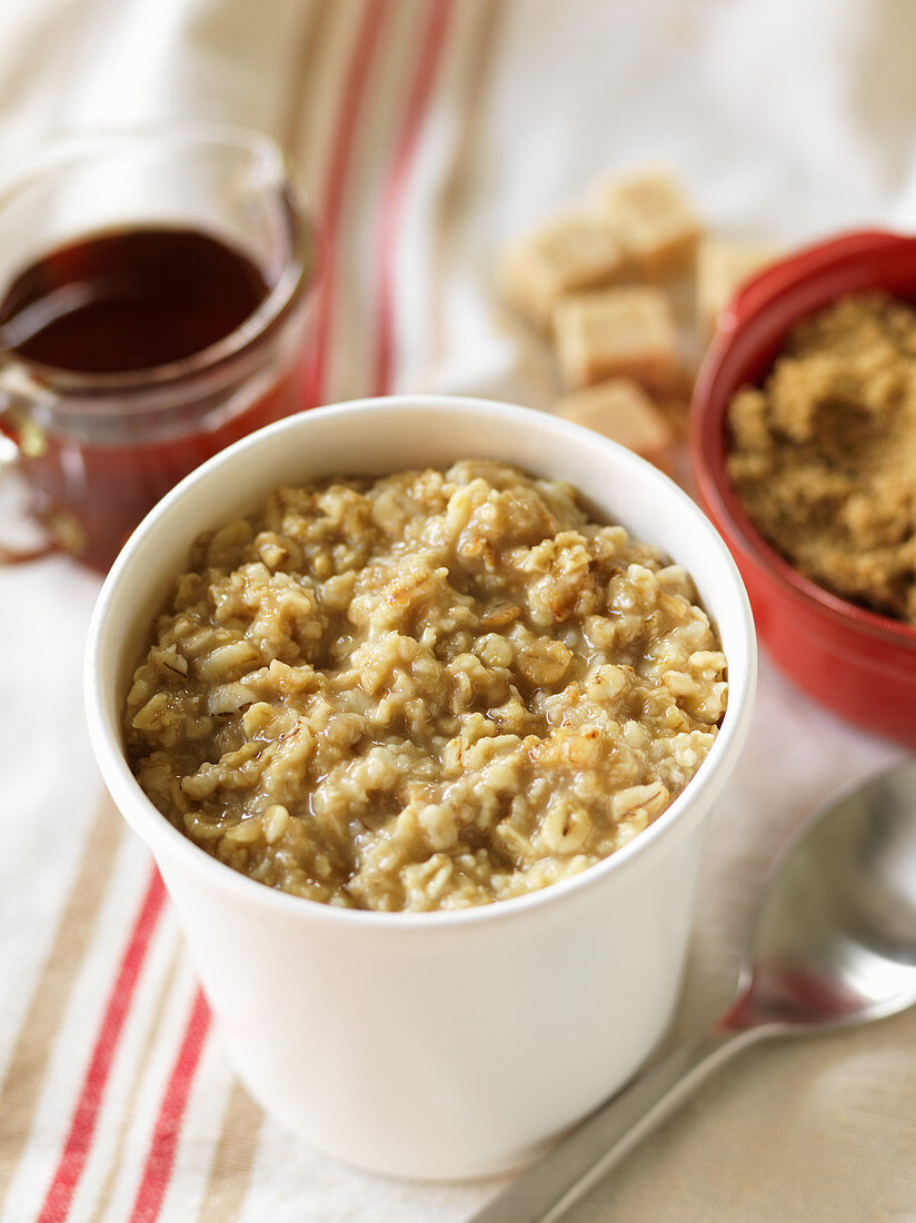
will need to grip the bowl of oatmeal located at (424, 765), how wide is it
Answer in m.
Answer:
0.09 m.
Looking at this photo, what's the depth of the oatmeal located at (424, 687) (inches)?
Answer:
11 in.
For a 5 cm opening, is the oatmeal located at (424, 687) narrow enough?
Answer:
No.
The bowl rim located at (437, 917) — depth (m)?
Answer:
0.26 m.
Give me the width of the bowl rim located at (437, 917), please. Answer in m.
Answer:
0.09 m.
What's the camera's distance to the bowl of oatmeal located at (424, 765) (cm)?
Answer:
28 cm.
